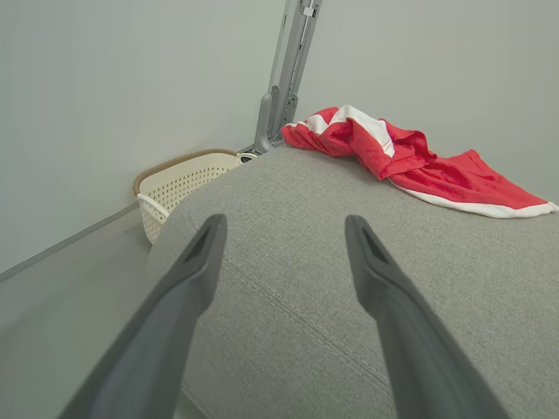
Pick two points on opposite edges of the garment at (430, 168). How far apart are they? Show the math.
Real size ≈ 36.0 cm
Edges: (300, 122), (551, 212)
Size in pixels = √((551 − 300)² + (212 − 122)²) = 267 px
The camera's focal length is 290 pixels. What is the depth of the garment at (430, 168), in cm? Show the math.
Distance from the camera = focal length × real size / size in pixels = 290 × 36.0 / 267 = 39.1 cm
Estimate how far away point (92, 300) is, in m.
0.49
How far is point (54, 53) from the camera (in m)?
0.40
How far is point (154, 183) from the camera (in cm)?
62.5
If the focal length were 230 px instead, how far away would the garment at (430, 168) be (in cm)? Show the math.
Distance from the camera = focal length × real size / size in pixels = 230 × 36.0 / 267 = 31.0 cm
